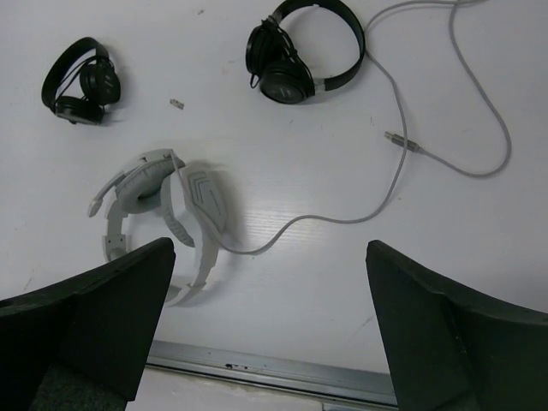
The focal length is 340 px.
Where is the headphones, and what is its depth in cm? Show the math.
Position in the image: (99, 83)
Endpoints: (58, 117), (108, 55)
Apparent size = √((108 - 58)² + (117 - 55)²) = 80 px
Physical size ≈ 13.6 cm
Distance = focal length × physical size / apparent size = 340 × 13.6 / 80 = 57.8 cm
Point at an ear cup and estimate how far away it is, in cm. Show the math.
Position in the image: (175, 227)
Endpoints: (161, 185), (184, 244)
Apparent size = √((184 - 161)² + (244 - 185)²) = 63 px
Physical size ≈ 8.6 cm
Distance = focal length × physical size / apparent size = 340 × 8.6 / 63 = 46.4 cm
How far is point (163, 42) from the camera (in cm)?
59.2
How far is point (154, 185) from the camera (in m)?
0.47
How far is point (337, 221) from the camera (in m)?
0.47
